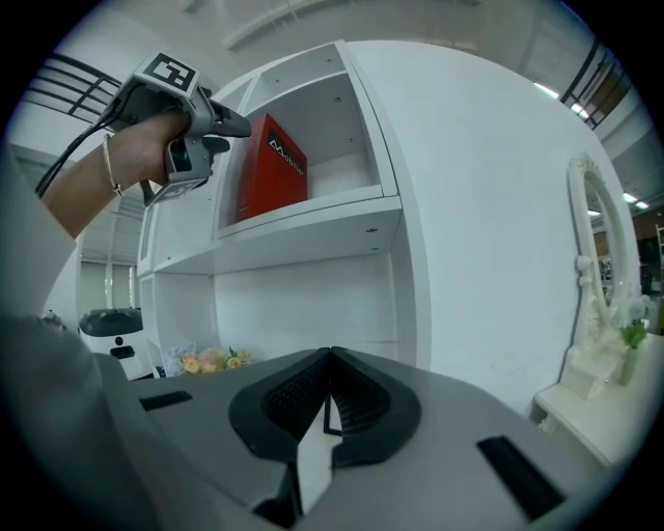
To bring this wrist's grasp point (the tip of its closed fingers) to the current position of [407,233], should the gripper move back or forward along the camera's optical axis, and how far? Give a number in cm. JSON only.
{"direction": "forward", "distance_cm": 3.4}

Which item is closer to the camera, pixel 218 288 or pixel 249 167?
pixel 249 167

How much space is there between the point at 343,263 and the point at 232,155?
35.9cm

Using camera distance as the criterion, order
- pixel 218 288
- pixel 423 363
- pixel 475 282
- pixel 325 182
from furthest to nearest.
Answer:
pixel 218 288, pixel 325 182, pixel 475 282, pixel 423 363

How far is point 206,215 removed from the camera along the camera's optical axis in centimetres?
57.1

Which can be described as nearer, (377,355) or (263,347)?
(377,355)

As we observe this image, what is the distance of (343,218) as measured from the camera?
0.160 metres

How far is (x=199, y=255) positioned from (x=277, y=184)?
203 millimetres

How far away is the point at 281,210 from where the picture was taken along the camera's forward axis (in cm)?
18.2

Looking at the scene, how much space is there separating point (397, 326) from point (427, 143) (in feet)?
1.693

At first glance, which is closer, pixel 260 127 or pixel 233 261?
pixel 260 127

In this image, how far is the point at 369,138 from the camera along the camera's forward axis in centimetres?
15.8

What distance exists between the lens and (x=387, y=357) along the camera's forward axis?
0.356 meters

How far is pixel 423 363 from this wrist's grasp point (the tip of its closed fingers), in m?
0.106

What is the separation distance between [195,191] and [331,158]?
21.22 inches

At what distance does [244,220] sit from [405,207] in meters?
0.211

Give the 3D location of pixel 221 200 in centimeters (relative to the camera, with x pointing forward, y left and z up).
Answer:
(23.4, 19.3, 11.8)

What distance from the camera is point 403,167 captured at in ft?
0.468

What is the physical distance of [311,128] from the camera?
12.58 inches

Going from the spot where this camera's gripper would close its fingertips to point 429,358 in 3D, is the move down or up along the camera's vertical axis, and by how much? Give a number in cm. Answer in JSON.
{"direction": "down", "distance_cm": 3.4}

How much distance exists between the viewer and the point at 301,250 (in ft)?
0.969

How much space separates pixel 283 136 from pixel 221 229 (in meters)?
0.250

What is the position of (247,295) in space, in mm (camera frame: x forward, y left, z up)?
(513, 294, -99)

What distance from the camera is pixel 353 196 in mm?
156

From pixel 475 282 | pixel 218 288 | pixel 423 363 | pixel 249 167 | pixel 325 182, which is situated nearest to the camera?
pixel 423 363

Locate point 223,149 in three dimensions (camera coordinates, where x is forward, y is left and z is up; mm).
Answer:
(182, 166, 182)

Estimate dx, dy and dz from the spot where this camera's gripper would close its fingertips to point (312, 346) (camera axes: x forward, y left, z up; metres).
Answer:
(0.314, 0.044, -0.175)
